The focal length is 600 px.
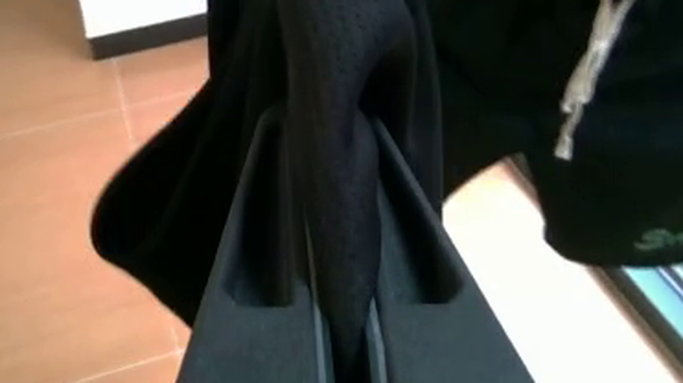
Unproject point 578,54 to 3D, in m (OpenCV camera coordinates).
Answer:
(0.185, -0.109, 0.487)

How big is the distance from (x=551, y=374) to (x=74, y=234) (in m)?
1.060

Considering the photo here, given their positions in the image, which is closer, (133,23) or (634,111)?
(634,111)

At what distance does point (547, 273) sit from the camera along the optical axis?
1.338 metres

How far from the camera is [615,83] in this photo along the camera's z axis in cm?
53.6

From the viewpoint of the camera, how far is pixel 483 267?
4.376ft

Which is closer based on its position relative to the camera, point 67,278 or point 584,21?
point 584,21

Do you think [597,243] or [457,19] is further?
[597,243]

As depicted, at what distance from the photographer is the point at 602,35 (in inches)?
18.24

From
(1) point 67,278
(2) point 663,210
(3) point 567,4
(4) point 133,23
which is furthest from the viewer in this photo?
(4) point 133,23

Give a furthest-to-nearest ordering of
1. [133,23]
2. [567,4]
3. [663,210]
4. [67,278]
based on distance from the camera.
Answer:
[133,23]
[67,278]
[663,210]
[567,4]

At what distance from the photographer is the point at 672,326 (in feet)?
4.018

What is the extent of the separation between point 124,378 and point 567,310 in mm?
898

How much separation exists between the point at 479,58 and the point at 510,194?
3.320 feet

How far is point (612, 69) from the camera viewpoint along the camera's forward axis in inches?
20.38

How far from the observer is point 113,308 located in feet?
4.092

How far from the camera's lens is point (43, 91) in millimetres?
1682

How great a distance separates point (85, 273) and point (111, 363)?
23.2 cm

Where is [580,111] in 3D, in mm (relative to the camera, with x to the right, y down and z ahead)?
(205, -71, 540)

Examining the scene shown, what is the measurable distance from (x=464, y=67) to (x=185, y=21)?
1518 mm

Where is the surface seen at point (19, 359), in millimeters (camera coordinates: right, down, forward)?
(-657, 344, 1162)

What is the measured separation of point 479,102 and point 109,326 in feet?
3.177

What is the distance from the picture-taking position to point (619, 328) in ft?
4.127
